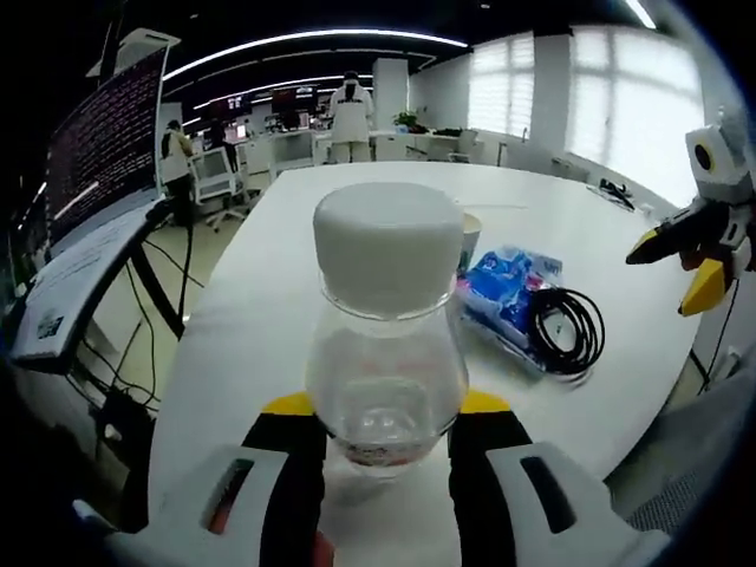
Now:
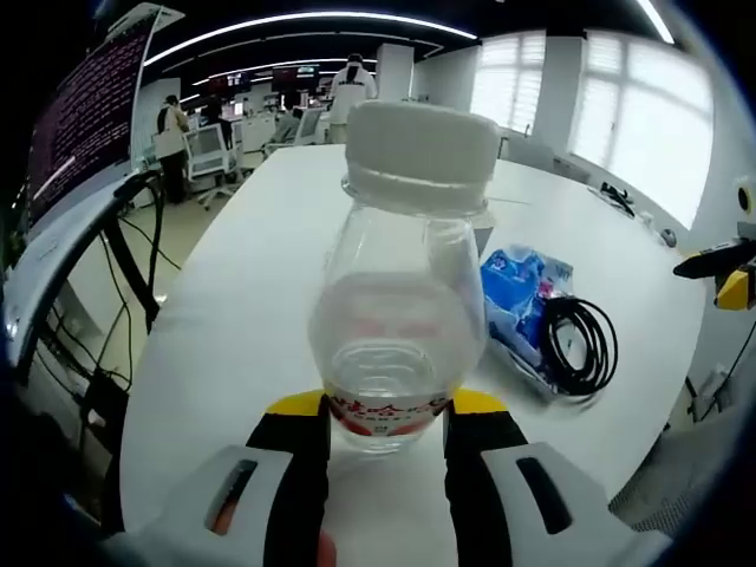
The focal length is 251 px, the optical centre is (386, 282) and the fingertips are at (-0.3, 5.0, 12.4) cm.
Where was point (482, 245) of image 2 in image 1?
[471, 248]
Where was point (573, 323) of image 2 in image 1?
[562, 311]
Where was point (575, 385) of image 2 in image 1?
[566, 365]
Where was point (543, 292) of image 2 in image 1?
[532, 285]
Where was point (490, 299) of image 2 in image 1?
[480, 294]
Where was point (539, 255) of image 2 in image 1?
[526, 254]
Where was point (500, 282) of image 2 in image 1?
[490, 280]
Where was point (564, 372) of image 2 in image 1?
[552, 354]
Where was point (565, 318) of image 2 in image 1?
[554, 307]
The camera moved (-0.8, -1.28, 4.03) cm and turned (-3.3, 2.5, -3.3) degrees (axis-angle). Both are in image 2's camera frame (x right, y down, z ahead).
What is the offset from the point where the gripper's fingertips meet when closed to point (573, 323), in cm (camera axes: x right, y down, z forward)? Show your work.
Same point in image 1: (562, 311)
Lens distortion: too large to triangulate
Depth by eye ≈ 22.3 cm
Right of the camera ≈ 21.3 cm
Down from the camera ≈ 4.6 cm
From the fingertips = (right, down, depth) − fingertips = (21.3, 4.6, 22.3) − (-0.3, 5.0, 12.4) = (21.6, -0.4, 9.9) cm
If I closed now, would that point be between the fingertips? no
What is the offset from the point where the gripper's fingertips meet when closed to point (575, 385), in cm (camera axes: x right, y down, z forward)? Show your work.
Same point in image 1: (566, 365)
Lens distortion: too large to triangulate
Depth by eye ≈ 15.9 cm
Right of the camera ≈ 16.7 cm
Down from the camera ≈ 9.0 cm
From the fingertips = (right, down, depth) − fingertips = (16.7, 9.0, 15.9) − (-0.3, 5.0, 12.4) = (17.0, 4.0, 3.5) cm
If I closed now, would that point be between the fingertips? no
